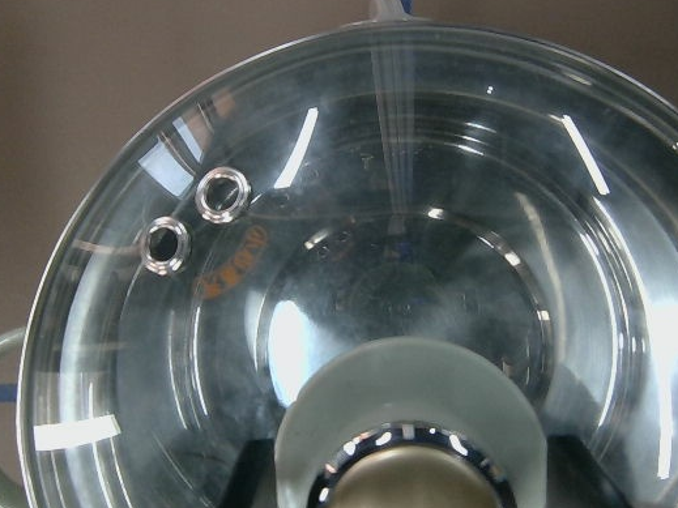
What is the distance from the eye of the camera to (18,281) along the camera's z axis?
1.092 ft

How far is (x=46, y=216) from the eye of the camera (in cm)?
32.8

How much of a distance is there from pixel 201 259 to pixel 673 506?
179mm

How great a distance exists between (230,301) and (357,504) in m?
0.121

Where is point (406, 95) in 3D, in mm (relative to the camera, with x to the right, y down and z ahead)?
(22, -51, 194)

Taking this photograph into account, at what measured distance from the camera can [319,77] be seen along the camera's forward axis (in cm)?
18.3

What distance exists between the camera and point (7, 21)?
31.9 centimetres

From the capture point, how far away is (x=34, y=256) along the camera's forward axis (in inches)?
13.01

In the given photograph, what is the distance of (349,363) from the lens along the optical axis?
150 millimetres

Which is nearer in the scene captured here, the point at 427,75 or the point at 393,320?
the point at 427,75

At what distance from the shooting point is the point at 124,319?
0.671ft

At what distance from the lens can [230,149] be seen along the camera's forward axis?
0.194m

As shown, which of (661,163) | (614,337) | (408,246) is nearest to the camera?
(661,163)

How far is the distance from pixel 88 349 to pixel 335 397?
94 mm

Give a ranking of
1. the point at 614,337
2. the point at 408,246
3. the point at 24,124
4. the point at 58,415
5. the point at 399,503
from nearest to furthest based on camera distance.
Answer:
the point at 399,503
the point at 58,415
the point at 614,337
the point at 408,246
the point at 24,124

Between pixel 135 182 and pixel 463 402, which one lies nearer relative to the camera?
pixel 463 402

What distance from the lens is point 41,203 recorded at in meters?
0.327

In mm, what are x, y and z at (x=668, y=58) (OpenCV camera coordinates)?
(162, -97, 287)

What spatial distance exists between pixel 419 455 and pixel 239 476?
0.130ft

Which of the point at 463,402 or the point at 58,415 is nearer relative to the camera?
the point at 463,402

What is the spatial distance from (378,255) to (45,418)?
145 millimetres

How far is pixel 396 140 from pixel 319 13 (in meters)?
0.107

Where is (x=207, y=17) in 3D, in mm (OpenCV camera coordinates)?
(-67, -121, 309)
